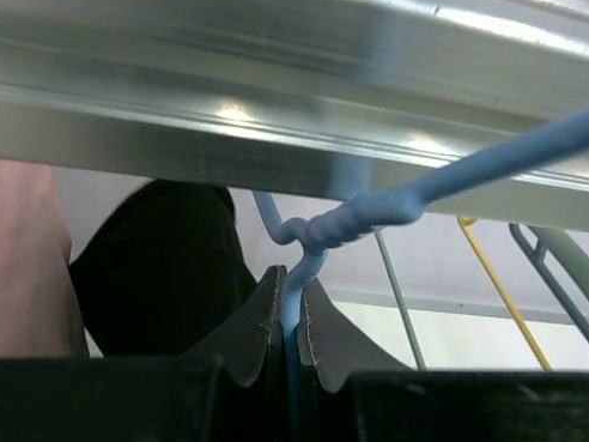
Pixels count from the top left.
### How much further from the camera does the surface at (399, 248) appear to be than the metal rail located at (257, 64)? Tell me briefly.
Roughly 0.572 metres.

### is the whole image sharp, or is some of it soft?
a bit soft and blurry in places

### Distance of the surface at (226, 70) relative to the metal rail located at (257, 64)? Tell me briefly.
It comes to 0.005 metres.

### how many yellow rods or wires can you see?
just one

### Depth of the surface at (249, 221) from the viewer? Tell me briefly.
0.583 metres, roughly.

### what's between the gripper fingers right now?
twisted neck of a blue hanger

